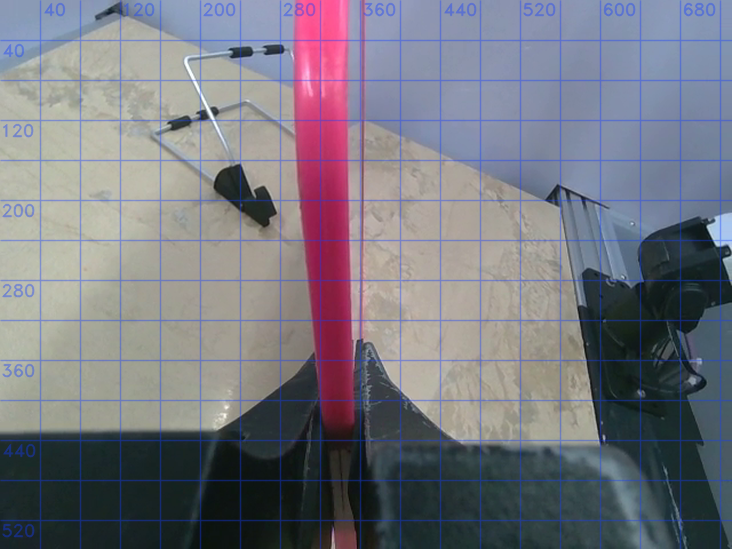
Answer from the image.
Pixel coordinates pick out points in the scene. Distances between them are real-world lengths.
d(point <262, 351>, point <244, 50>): 31.8 cm
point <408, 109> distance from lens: 68.5 cm
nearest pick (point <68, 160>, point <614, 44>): point <68, 160>
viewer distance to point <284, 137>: 56.8 cm
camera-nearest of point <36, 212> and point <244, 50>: point <36, 212>
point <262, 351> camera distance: 36.4 cm
